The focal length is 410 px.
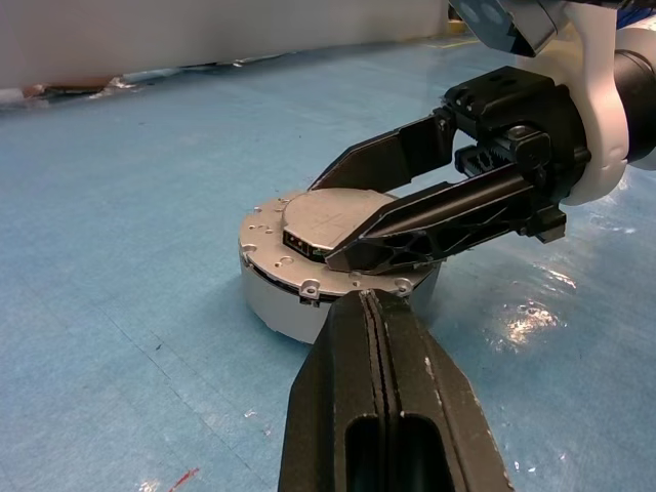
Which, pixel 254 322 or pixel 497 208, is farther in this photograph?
pixel 254 322

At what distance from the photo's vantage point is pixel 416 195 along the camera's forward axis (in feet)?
0.467

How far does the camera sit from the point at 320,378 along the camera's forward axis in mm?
70

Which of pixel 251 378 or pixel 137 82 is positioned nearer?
pixel 251 378

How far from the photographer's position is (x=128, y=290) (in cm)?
20.7

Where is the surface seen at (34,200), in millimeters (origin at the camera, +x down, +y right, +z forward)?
(-35, -207, 281)

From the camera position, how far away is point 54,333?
7.14 inches

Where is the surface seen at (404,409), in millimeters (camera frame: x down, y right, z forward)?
(24, 11, 61)

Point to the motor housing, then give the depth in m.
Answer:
[280, 309], 0.163 m

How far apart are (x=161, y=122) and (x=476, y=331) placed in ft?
1.191

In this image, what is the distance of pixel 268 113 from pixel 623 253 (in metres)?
0.349

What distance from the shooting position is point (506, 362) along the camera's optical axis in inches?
7.04

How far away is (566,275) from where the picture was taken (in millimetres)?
233

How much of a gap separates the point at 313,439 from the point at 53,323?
7.05 inches

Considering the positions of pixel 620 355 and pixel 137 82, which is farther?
pixel 137 82

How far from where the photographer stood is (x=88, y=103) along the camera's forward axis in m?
0.444

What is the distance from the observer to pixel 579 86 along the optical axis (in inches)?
5.50

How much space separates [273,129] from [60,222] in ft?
0.701
